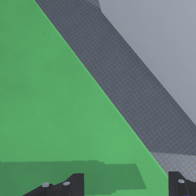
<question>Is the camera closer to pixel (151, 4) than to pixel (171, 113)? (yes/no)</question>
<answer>yes</answer>
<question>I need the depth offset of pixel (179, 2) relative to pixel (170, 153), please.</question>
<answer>Something like -0.496 m.</answer>
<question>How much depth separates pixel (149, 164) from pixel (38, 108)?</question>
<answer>0.035 m behind.</answer>
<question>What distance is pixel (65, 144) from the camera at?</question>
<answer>About 0.189 m from the camera.</answer>
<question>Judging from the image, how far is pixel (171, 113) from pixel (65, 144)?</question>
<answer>I'd say 0.988 m.</answer>
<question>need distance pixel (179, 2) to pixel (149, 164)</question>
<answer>Straight line: 0.519 m.</answer>
